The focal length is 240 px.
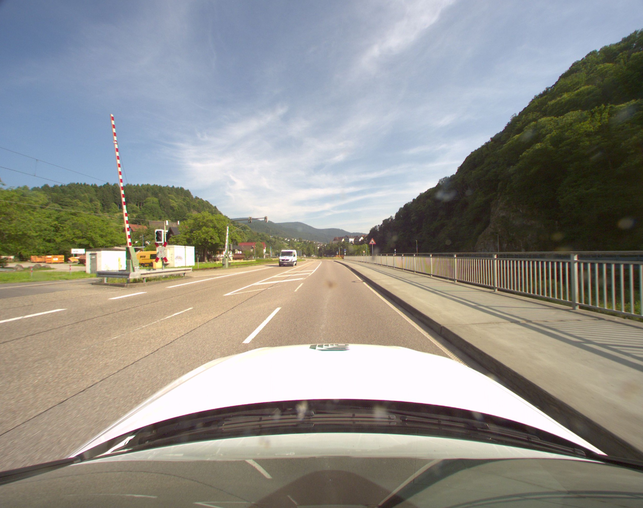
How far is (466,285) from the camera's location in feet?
29.1

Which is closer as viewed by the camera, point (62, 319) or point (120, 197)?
point (62, 319)

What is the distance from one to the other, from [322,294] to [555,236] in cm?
8267

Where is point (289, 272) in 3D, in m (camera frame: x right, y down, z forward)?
(-3.17, 1.71, 20.79)

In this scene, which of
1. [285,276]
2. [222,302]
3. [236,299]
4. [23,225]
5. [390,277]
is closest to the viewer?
[222,302]

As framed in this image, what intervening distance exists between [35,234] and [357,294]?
152 ft

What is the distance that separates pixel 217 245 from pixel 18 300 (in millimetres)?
52440

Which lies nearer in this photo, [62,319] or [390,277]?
[62,319]

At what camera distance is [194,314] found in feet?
20.7

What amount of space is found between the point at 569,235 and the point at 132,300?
86.0 meters

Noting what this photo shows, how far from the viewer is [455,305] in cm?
587

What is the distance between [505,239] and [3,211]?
10512 centimetres

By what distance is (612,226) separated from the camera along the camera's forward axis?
56.5 metres

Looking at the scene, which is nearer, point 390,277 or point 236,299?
point 236,299

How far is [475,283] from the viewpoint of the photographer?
8.43 meters

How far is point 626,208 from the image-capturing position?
5888cm

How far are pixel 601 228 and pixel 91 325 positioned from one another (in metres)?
86.4

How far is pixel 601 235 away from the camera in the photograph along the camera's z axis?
57.2 meters

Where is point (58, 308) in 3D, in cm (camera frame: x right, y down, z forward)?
(-782, 163, 704)

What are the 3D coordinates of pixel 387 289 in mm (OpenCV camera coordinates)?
(2317, 1352, 9055)

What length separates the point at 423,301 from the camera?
21.6 feet

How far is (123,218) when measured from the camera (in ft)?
42.5

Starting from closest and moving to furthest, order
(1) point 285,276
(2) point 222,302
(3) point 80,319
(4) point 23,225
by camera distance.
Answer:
1. (3) point 80,319
2. (2) point 222,302
3. (1) point 285,276
4. (4) point 23,225
